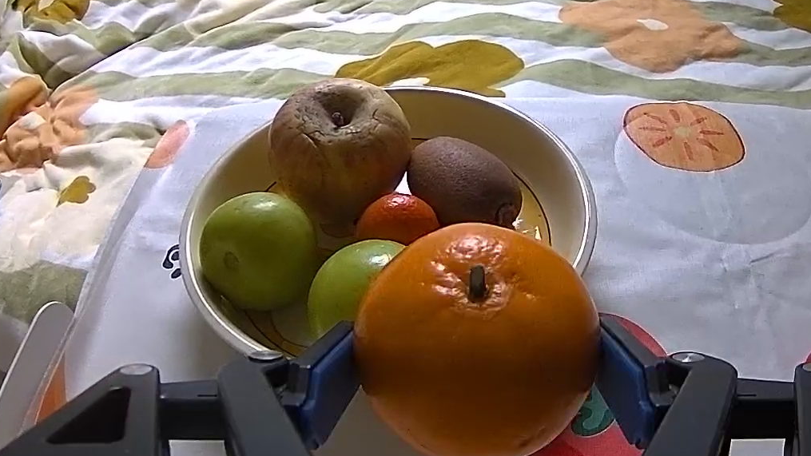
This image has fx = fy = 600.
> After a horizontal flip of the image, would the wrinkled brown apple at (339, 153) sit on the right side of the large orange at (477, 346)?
Yes
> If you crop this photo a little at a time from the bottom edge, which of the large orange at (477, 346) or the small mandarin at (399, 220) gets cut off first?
The large orange
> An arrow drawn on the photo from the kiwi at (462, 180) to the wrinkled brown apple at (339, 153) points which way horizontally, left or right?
Left
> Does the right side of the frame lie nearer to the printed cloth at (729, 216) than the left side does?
Yes
